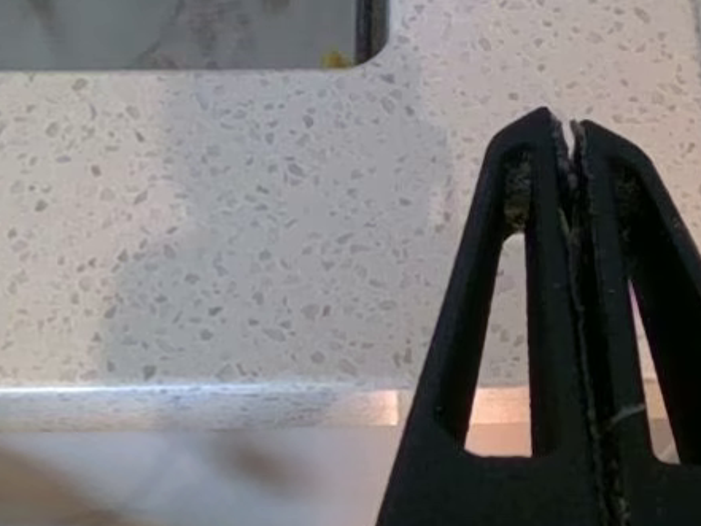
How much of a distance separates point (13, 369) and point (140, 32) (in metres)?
0.319

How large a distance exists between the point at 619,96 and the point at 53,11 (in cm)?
39.6

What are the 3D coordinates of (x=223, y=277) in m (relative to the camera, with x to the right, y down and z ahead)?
(-0.036, 0.003, 0.302)

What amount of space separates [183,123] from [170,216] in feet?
0.104

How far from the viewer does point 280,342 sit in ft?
0.956

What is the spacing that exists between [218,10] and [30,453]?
1.017ft

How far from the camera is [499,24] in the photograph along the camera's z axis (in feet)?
0.986

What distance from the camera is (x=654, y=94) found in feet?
0.934

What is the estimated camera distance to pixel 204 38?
57.0cm

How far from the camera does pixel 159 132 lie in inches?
12.68

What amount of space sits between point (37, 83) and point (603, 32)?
177 millimetres

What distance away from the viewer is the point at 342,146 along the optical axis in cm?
30.6

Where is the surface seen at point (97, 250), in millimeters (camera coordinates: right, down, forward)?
(-72, -5, 309)

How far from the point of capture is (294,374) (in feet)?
0.943

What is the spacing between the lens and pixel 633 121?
282mm

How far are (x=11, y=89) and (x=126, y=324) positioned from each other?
0.090 m

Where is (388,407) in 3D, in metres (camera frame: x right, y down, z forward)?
(0.011, 0.040, 0.297)

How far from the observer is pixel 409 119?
29.6 centimetres
